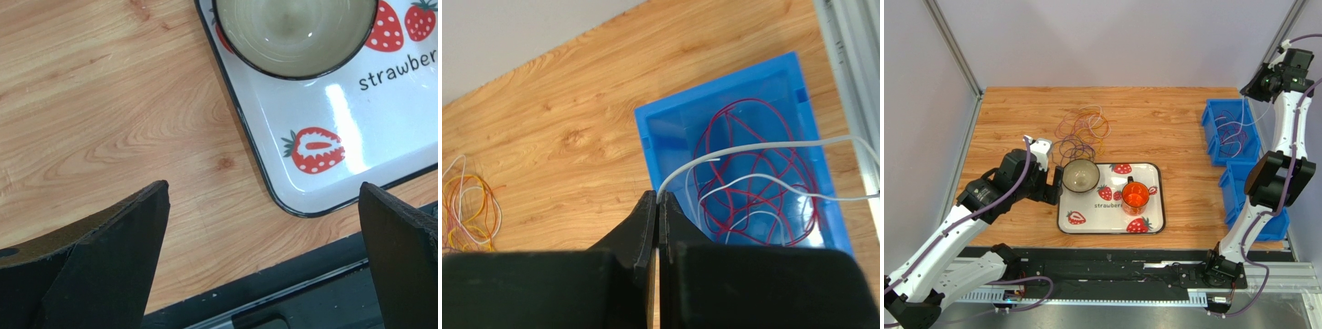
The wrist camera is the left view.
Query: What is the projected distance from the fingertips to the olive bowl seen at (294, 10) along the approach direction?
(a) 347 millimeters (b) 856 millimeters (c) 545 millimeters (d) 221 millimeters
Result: (d) 221 millimeters
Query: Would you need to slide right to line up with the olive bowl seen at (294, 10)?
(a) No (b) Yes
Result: (b) Yes
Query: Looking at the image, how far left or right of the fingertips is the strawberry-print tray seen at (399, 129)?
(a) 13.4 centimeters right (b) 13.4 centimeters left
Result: (a) 13.4 centimeters right
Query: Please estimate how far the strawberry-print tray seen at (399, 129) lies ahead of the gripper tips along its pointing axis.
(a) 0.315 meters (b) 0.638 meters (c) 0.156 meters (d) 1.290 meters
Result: (c) 0.156 meters
